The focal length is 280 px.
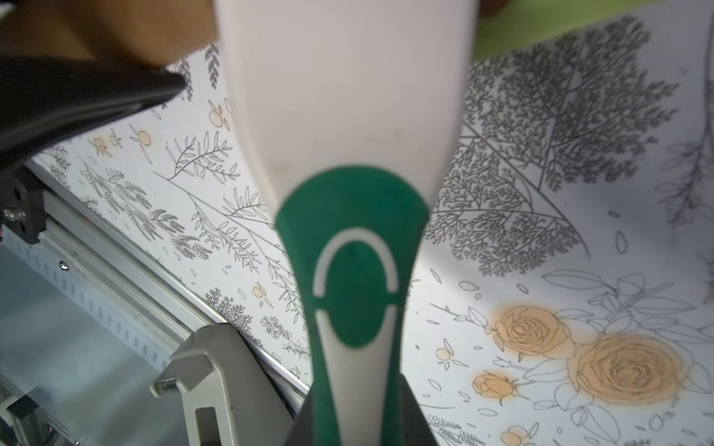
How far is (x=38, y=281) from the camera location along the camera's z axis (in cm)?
28.5

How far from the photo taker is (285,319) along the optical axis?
0.601 ft

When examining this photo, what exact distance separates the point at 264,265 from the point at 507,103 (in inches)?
5.68

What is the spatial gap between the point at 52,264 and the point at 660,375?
1.441 feet

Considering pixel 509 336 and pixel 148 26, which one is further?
pixel 509 336

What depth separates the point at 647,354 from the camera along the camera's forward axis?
0.117 meters

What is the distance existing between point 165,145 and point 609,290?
0.225m

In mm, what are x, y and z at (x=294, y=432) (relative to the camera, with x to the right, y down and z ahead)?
(-15, 48, 68)

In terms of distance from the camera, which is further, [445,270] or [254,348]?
[254,348]

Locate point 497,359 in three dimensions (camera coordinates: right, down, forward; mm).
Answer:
(71, 65, 141)

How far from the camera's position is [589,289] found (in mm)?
115

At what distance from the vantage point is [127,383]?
311 mm

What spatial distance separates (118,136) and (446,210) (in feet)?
0.634

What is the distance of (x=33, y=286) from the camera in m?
0.295

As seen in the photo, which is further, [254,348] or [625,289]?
[254,348]

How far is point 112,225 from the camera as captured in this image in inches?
8.18

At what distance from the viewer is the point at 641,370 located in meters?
0.120
